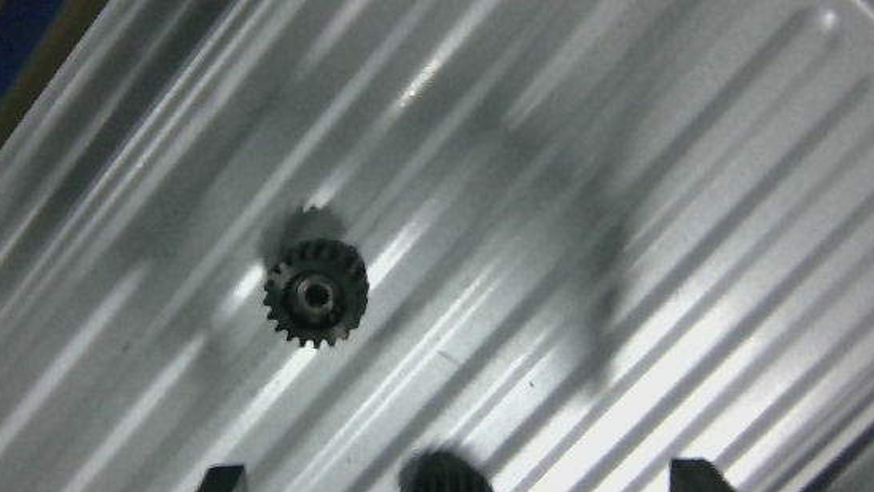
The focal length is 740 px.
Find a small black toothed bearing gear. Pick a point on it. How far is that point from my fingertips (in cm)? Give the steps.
Where the fingertips would meet: at (454, 483), depth ≈ 16.0 cm
Small black toothed bearing gear: at (317, 287), depth ≈ 15.3 cm
Ahead = object depth - fingertip depth = 15.3 - 16.0 = -0.7 cm
Right of the fingertips ≈ -2.9 cm
Down from the fingertips ≈ -4.3 cm
Straight-line distance = sqrt(ahead^2 + right^2 + down^2) = sqrt((-0.7)^2 + (-2.9)^2 + (-4.3)^2) = 5.2 cm
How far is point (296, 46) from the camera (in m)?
0.15
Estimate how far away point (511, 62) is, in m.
0.15
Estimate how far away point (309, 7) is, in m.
0.15
